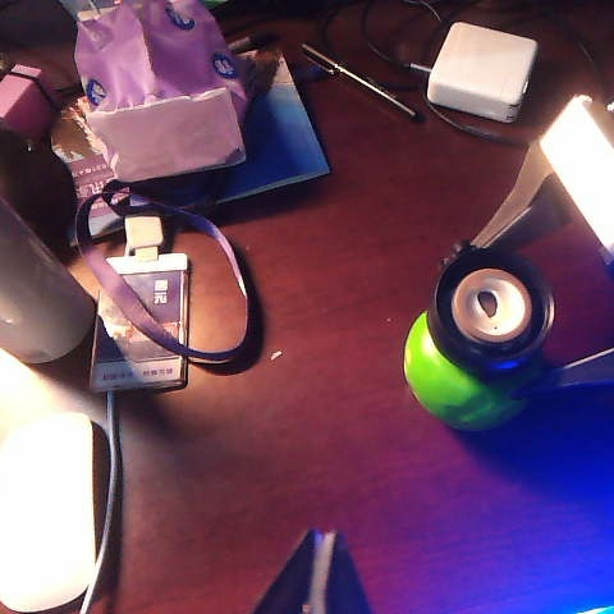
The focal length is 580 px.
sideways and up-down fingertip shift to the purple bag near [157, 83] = left by 5.6 inches and up by 0.8 inches
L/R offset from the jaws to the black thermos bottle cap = right by 2.6 inches
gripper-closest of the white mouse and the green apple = the green apple
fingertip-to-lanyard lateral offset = left by 6.3 inches
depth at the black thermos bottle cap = 11.7 inches
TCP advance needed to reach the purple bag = 13.8 inches
